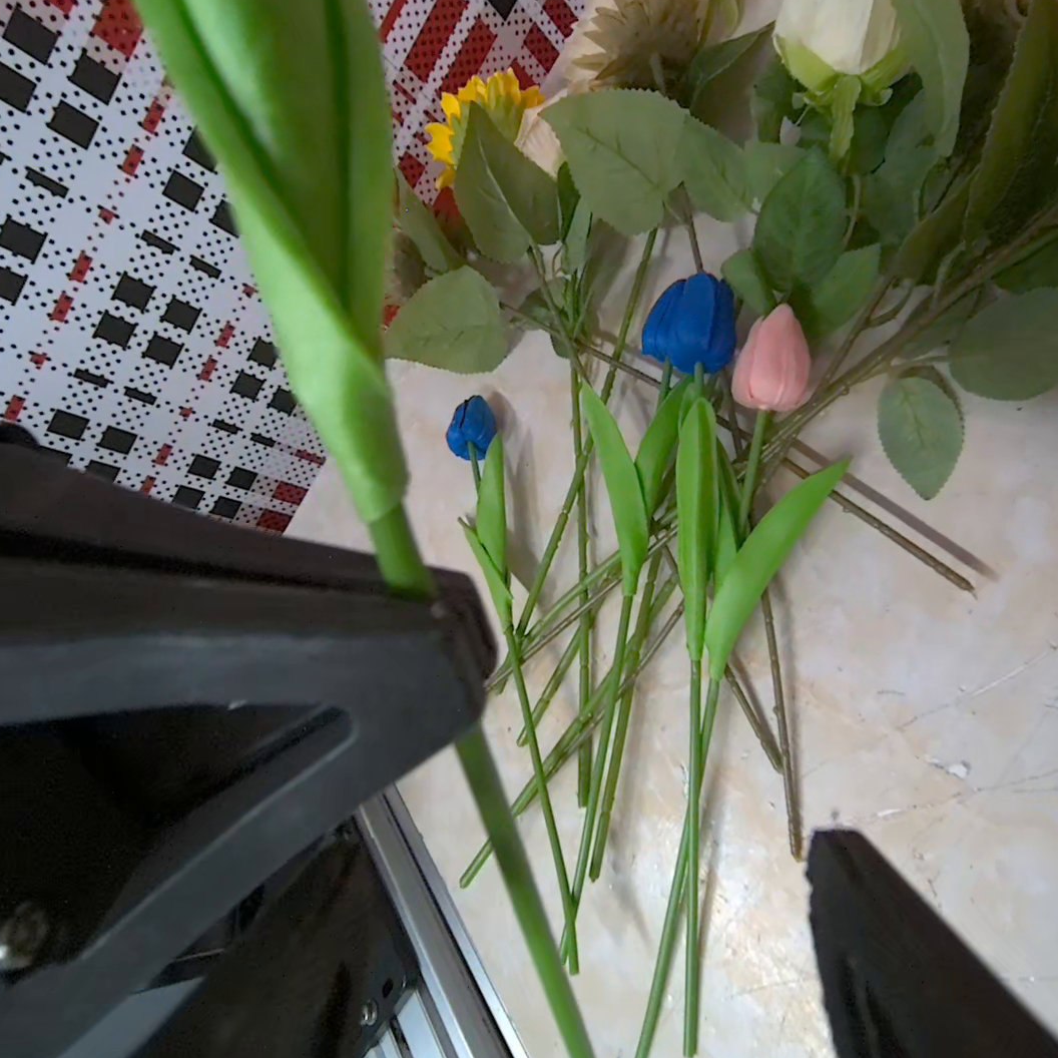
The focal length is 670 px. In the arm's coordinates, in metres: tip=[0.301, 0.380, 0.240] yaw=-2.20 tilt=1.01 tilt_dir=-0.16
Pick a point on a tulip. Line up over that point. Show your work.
Tulip: at (693, 317)
Going straight down, the gripper lands at: (918, 840)
Offset right in the image: about -0.052 m
Offset up in the image: about 0.214 m
Image right, in the arm's axes = (cos(yaw), sin(yaw)) = (cos(-2.20), sin(-2.20)) = (-0.589, -0.808)
Image up, in the arm's axes = (-sin(yaw), cos(yaw)) = (0.808, -0.589)
Move = offset right * image right + offset up * image up = -0.052 * (-0.589, -0.808) + 0.214 * (0.808, -0.589) = (0.204, -0.084) m
New position = tip + move = (0.301, 0.380) + (0.204, -0.084) = (0.505, 0.296) m
Length of the move = sqrt(0.204^2 + (-0.084)^2) = 0.221 m
Lined up already (within 0.02 m)? 0.221 >= 0.02, so no
